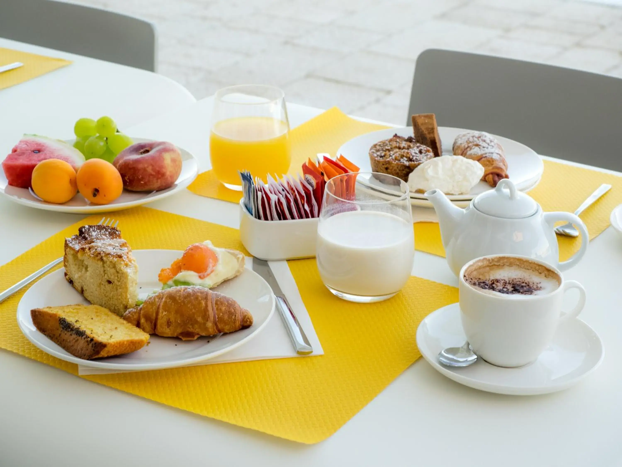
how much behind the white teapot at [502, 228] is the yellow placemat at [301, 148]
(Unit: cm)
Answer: 36.4
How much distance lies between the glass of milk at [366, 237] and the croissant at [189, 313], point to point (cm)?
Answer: 17.4
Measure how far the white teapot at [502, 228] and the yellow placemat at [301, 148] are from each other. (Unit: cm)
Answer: 41.4
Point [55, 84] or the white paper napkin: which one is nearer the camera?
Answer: white paper napkin
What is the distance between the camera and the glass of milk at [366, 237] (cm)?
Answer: 94.3
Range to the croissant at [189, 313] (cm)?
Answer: 86.2
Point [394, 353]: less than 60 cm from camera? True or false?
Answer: False
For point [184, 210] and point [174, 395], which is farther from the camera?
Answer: point [184, 210]
